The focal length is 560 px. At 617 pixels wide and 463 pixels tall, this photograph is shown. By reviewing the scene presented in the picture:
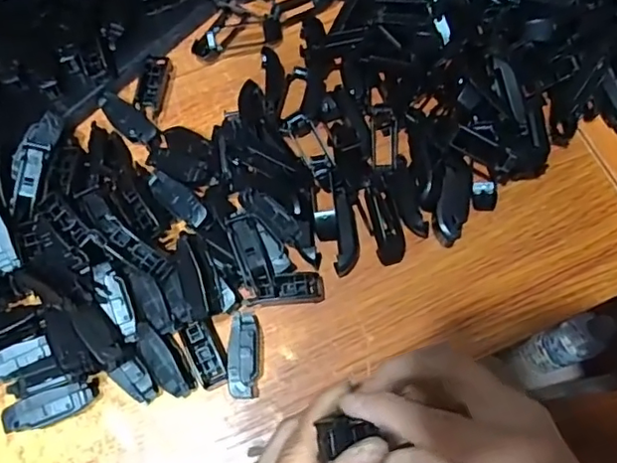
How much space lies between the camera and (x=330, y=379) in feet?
1.11

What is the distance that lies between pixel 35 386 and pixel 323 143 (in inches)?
9.22

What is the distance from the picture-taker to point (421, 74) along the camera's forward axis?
386 millimetres

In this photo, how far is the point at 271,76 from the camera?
39.4cm

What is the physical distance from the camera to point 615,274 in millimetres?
364

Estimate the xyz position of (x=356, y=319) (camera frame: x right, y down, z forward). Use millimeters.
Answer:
(30, 55, 351)

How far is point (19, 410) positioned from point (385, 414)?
8.20 inches

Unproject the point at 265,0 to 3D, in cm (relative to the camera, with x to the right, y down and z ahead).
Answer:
(-3.2, -17.3, 42.0)

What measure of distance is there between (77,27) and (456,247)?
29.0 cm

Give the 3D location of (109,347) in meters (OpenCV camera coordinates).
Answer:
(-0.110, 0.064, 0.310)

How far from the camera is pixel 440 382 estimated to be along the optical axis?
9.79 inches

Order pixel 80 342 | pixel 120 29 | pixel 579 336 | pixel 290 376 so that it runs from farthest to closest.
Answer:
1. pixel 579 336
2. pixel 120 29
3. pixel 290 376
4. pixel 80 342

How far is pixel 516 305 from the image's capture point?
0.35 metres

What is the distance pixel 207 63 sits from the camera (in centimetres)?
41.0

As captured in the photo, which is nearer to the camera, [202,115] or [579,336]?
[202,115]

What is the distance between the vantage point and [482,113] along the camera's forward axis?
0.38 m

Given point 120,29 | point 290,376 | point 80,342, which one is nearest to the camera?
point 80,342

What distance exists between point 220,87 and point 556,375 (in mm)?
816

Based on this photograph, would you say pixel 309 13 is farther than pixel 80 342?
Yes

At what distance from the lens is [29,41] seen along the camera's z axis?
36.8 cm

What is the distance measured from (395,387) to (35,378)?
0.21 metres

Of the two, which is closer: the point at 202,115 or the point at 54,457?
the point at 54,457

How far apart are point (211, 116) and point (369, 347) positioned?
0.19 m
